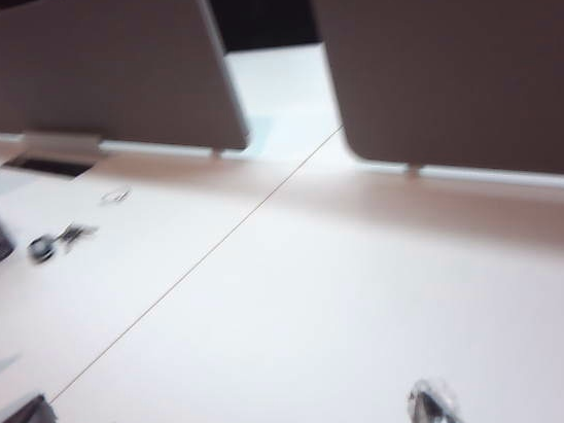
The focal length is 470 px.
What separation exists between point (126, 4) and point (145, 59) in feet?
0.301

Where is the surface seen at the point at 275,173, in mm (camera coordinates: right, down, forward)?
(-11, -64, 784)

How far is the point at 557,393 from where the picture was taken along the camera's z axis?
14.24 inches

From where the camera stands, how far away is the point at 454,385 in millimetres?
389

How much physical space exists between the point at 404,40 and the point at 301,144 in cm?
31.6

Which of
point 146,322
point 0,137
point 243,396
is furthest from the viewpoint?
point 0,137

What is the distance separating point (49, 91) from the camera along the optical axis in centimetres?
104.9

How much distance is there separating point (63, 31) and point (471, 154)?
2.511 feet

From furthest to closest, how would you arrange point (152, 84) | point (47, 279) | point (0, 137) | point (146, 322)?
1. point (0, 137)
2. point (152, 84)
3. point (47, 279)
4. point (146, 322)

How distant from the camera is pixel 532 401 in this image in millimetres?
361

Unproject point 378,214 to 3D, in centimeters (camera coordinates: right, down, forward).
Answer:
(12.6, 0.4, 61.4)

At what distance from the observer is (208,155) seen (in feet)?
3.014

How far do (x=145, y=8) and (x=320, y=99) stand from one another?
40.7cm

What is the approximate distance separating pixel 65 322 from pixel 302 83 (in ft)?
2.530

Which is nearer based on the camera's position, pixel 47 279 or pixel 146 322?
pixel 146 322

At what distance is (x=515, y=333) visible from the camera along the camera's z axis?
415mm

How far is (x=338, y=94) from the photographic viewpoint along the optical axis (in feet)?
2.199

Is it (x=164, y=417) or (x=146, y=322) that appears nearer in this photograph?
(x=164, y=417)

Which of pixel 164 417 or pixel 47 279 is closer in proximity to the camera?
pixel 164 417

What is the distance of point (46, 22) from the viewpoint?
35.39 inches

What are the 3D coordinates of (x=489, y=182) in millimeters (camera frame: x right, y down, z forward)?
(269, -37, 611)

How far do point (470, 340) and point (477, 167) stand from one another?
27.7cm

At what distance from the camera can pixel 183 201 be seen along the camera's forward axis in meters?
0.787
